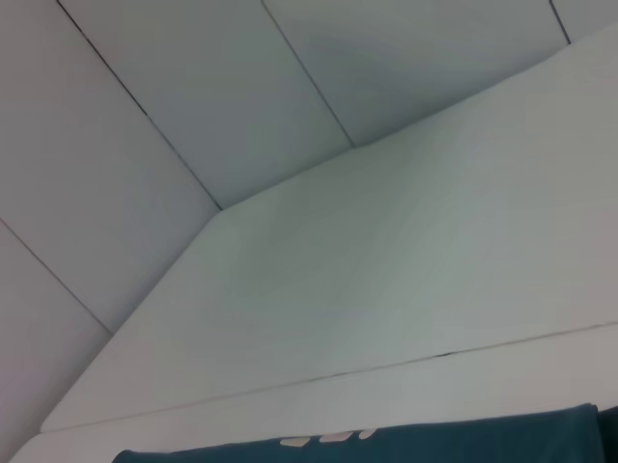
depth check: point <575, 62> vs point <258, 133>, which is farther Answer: point <258, 133>
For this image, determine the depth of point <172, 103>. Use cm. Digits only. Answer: 118
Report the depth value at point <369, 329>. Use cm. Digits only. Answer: 56
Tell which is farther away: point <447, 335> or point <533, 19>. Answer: point <533, 19>
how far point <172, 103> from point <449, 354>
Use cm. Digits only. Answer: 89
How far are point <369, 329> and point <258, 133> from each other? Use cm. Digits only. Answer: 67
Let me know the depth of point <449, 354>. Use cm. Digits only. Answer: 47
